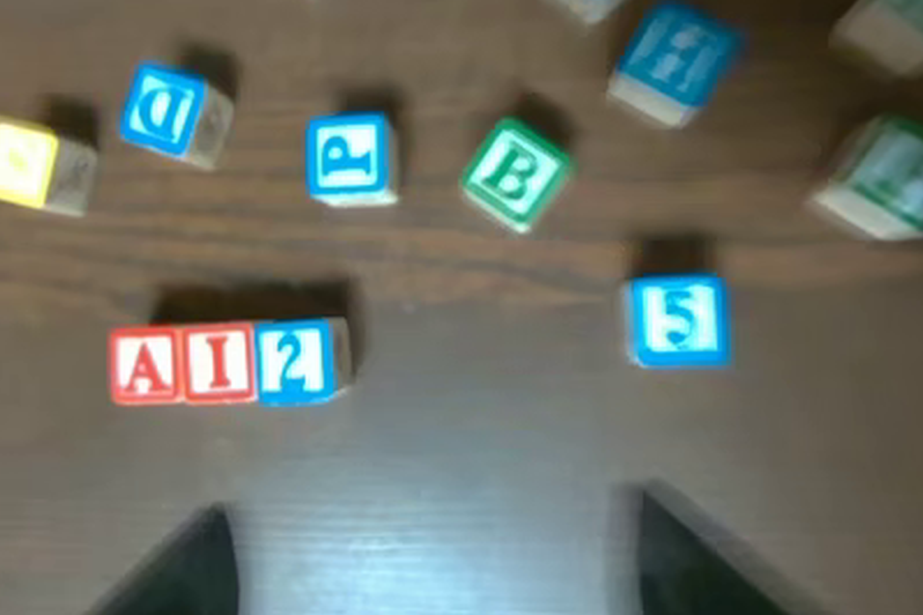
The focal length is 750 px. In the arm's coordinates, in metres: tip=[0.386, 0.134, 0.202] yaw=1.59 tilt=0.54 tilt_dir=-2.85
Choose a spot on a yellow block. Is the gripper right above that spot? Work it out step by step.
Yellow block: at (17, 167)
Where the gripper would land: (498, 416)
Offset right in the image ≈ -0.193 m
Offset up in the image ≈ 0.099 m
Image right, in the arm's axes = (cos(yaw), sin(yaw)) = (cos(1.59), sin(1.59)) = (-0.019, 1.000)
Image up, in the arm's axes = (-sin(yaw), cos(yaw)) = (-1.000, -0.019)
Move = offset right × image right + offset up × image up = -0.193 × (-0.019, 1.000) + 0.099 × (-1.000, -0.019) = (-0.095, -0.195) m
Goal = tip + move = (0.386, 0.134) + (-0.095, -0.195) = (0.291, -0.061) m
Length of the move = √((-0.095)² + (-0.195)²) = 0.217 m
Lined up (within 0.02 m)? 0.217 ≥ 0.02, so no
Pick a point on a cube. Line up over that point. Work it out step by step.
Cube: at (517, 174)
Where the gripper would land: (498, 416)
Offset right in the image ≈ 0.008 m
Offset up in the image ≈ 0.090 m
Image right, in the arm's axes = (cos(yaw), sin(yaw)) = (cos(1.59), sin(1.59)) = (-0.019, 1.000)
Image up, in the arm's axes = (-sin(yaw), cos(yaw)) = (-1.000, -0.019)
Move = offset right × image right + offset up × image up = 0.008 × (-0.019, 1.000) + 0.090 × (-1.000, -0.019) = (-0.090, 0.006) m
Goal = tip + move = (0.386, 0.134) + (-0.090, 0.006) = (0.296, 0.140) m
Length of the move = √((-0.090)² + 0.006²) = 0.090 m
Lined up before the move (within 0.02 m)? 0.090 ≥ 0.02, so no
